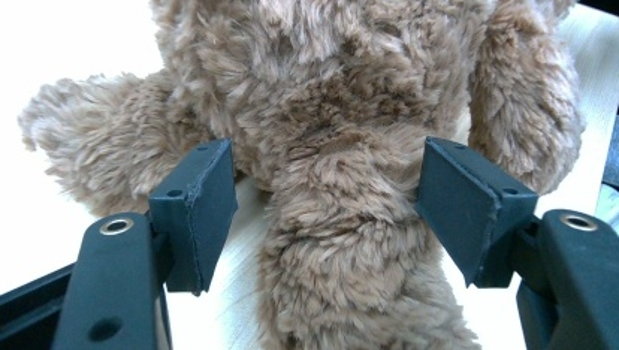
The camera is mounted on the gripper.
In the real scene, the surface at (75,316) and the surface at (174,225) are separated by 3 centimetres, point to point.
The surface at (75,316) is at a depth of 5 centimetres.
Out of the surface at (428,18) and the surface at (555,268), the one further from the camera is the surface at (428,18).
The depth at the surface at (174,225) is 8 centimetres.
The surface at (537,332) sits 6 centimetres from the camera.
The surface at (257,24) sits 12 centimetres from the camera.
